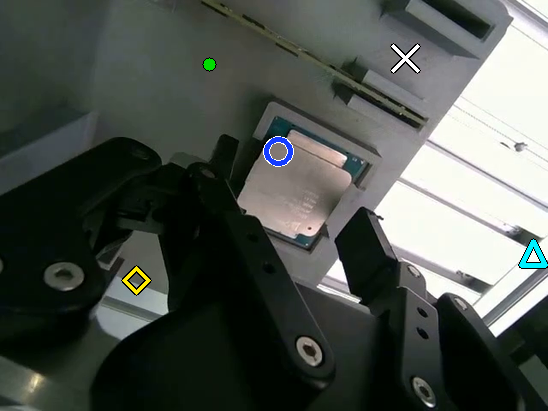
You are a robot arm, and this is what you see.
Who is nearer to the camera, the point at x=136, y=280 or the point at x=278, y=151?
The point at x=278, y=151 is nearer the lens.

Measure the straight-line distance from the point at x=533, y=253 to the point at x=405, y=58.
Approximately 14.6 cm.

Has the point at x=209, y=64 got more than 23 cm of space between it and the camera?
No

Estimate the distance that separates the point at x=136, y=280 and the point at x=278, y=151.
Around 12.0 cm, point to point.

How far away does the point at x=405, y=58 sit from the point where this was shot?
The depth is 14.2 cm.

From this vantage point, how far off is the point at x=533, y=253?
I'd estimate 19.9 cm.

